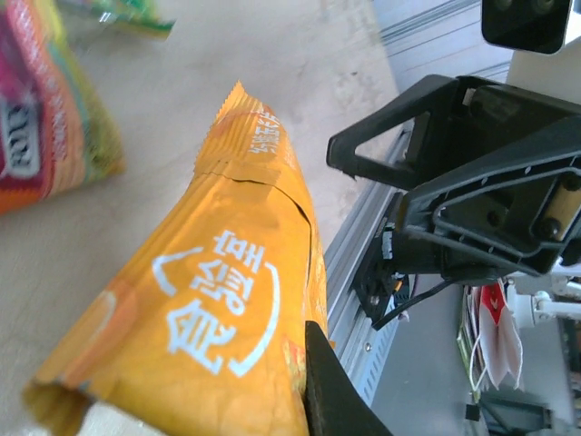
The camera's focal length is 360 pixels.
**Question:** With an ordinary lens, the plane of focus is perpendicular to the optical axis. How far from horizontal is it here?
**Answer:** About 54 deg.

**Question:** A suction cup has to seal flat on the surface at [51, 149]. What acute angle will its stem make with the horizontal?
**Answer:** About 72 deg.

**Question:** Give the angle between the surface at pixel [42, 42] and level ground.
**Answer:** About 24 deg.

